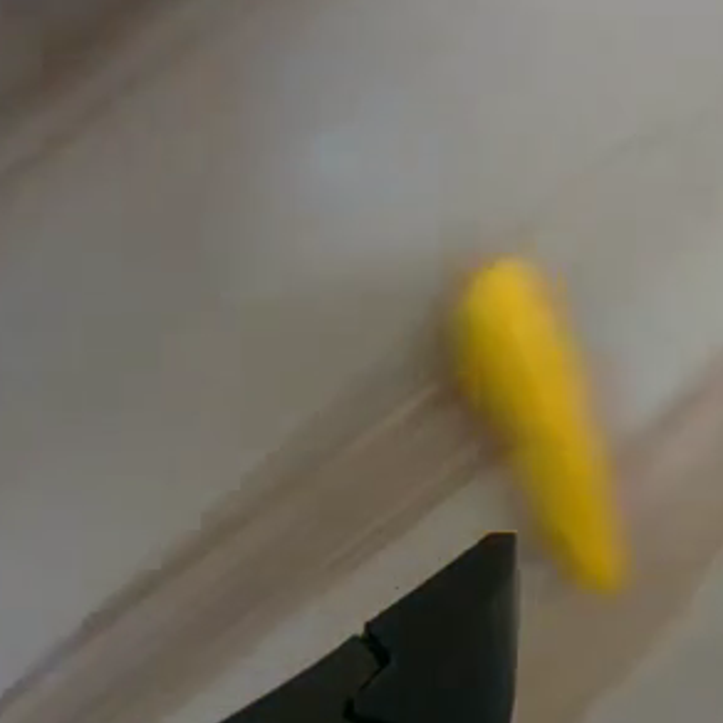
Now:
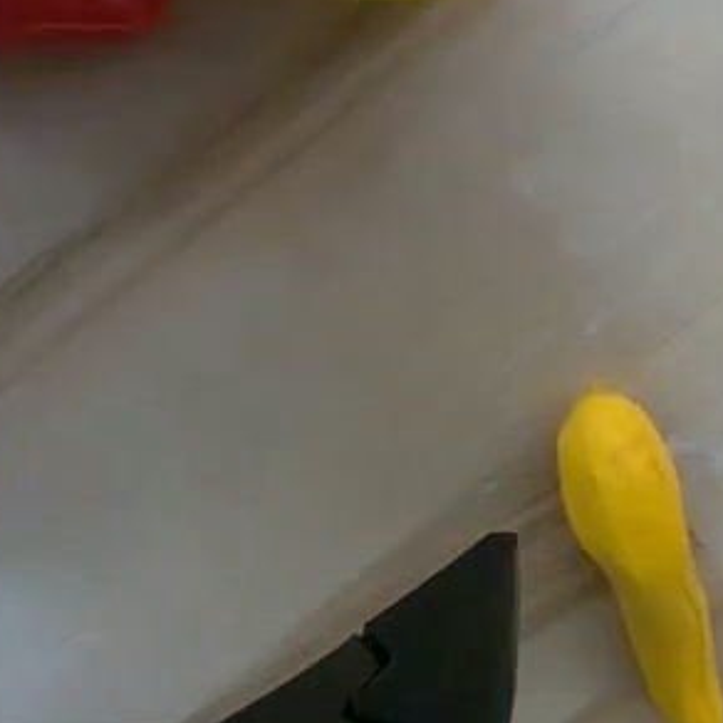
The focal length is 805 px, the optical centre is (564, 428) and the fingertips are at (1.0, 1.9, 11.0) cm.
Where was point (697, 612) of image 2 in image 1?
[596, 466]
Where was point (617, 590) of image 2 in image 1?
[520, 444]
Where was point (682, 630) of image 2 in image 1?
[581, 472]
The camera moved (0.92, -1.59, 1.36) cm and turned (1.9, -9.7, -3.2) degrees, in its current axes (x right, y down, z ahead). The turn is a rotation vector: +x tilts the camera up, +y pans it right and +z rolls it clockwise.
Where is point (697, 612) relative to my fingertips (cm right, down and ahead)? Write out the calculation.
In image 1: (596, 466)
Lens distortion: small
With the camera's turn undone = (596, 466) rotated by (-1.9, 9.7, 3.2) degrees = (732, 500)
Shift in y = 500 - 612 = -112 px
Pixels from centre = 500 - 428 = 72 px
Depth = (focal length * move down - pixels from centre * move ahead) / shift = (805 * (-1.59) - 72 * 1.36) / (-112) = (-1279.95 - 97.92) / (-112) = -1377.87 / (-112) = 12.3 cm
Right of the camera = (x - centre x) * depth / focal length = (697 - 564) * 12.3 / 805 = 2.0 cm
Down from the camera = (y - centre y) * depth / focal length = (612 - 428) * 12.3 / 805 = 2.8 cm
Offset = (right, down, depth) - fingertips = (2.0, 2.8, 12.3) - (1.0, 1.9, 11.0) = (1.0, 0.9, 1.3) cm
Between the fingers? maybe
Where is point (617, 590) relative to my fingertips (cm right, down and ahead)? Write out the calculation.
In image 1: (520, 444)
Lens distortion: small
With the camera's turn undone = (520, 444) rotated by (-1.9, 9.7, 3.2) degrees = (655, 472)
Shift in y = 472 - 590 = -118 px
Pixels from centre = 472 - 428 = 44 px
Depth = (focal length * move down - pixels from centre * move ahead) / shift = (805 * (-1.59) - 44 * 1.36) / (-118) = (-1279.95 - 59.84) / (-118) = -1339.79 / (-118) = 11.4 cm
Right of the camera = (x - centre x) * depth / focal length = (617 - 564) * 11.4 / 805 = 0.8 cm
Down from the camera = (y - centre y) * depth / focal length = (590 - 428) * 11.4 / 805 = 2.3 cm
Offset = (right, down, depth) - fingertips = (0.8, 2.3, 11.4) - (1.0, 1.9, 11.0) = (-0.2, 0.4, 0.4) cm
Between the fingers? yes
